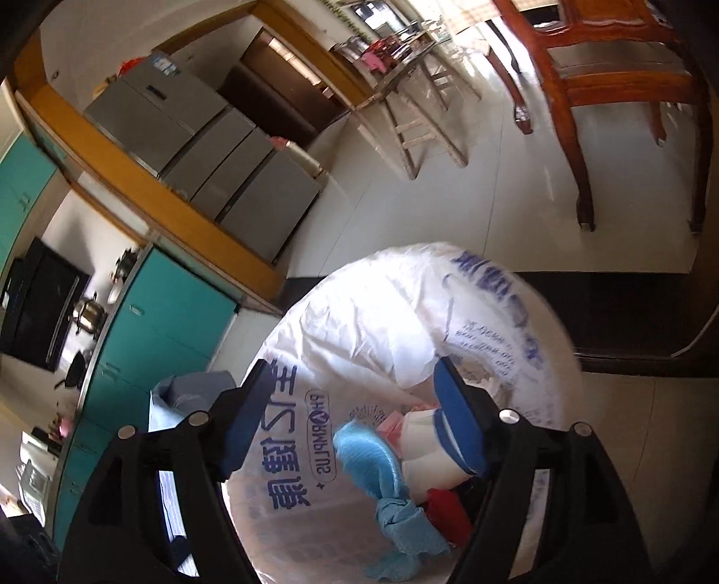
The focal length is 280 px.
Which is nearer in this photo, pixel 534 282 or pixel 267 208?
pixel 534 282

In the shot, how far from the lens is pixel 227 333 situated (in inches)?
68.78

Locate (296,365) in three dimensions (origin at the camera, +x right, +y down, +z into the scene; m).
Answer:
(-0.062, 0.077, 0.277)

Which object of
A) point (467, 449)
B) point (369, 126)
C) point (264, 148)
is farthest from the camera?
point (369, 126)

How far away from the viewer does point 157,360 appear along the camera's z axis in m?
1.40

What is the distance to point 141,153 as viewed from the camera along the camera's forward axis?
1128 mm

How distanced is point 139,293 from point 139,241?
1.742 feet

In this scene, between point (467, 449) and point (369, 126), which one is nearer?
point (467, 449)

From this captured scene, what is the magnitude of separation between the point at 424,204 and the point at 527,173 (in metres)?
0.45

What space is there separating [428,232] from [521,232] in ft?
1.18

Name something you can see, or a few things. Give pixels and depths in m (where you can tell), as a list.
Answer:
- white printed plastic bag (387, 315): 0.249 m
- wooden stool (437, 132): 0.952 m
- white bottle (427, 449)
- dark threshold strip (629, 315)
- grey refrigerator (211, 157): 1.446 m
- wooden chair (607, 90)

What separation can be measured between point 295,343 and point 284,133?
4.71m

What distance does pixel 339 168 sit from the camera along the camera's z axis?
2.13 m

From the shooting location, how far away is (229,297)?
5.792ft

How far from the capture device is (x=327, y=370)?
28.7 cm

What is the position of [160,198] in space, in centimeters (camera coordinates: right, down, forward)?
(-91.4, -43.3, 100.1)

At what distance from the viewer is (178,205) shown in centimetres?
110.5

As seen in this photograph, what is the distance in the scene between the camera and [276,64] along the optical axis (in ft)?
11.07
